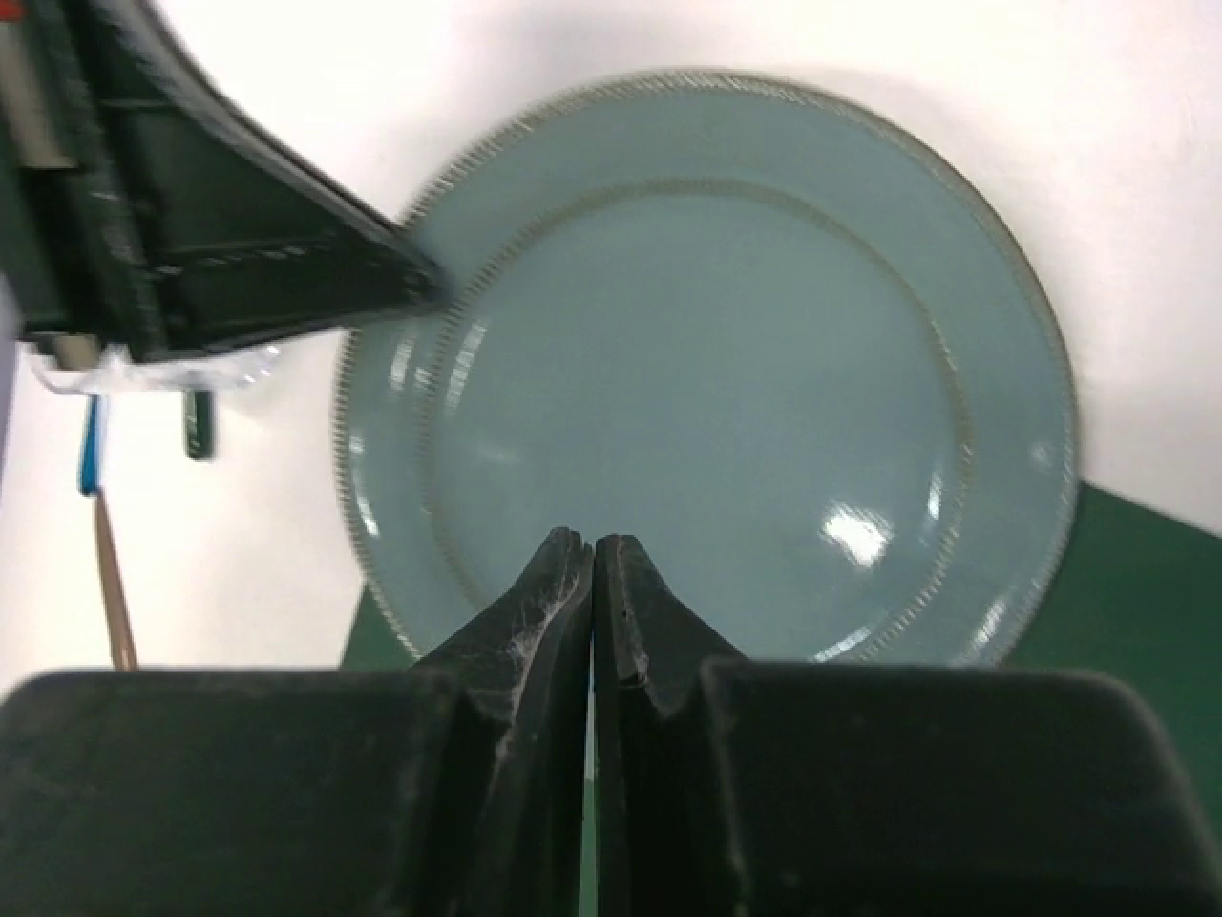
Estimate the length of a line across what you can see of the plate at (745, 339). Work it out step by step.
True size ≈ 22.3 cm
Edges: (342, 357), (1069, 372)
Size in the image = sqrt((1069 - 342)^2 + (372 - 357)^2) = 727 px
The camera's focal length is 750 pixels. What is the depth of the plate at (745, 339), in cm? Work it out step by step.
Distance = focal length * true size / size in the image = 750 * 22.3 / 727 = 23.0 cm
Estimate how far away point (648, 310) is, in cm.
23.1
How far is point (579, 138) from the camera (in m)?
0.215
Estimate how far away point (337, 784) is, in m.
0.030
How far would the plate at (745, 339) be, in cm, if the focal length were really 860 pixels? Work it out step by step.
Distance = focal length * true size / size in the image = 860 * 22.3 / 727 = 26.4 cm
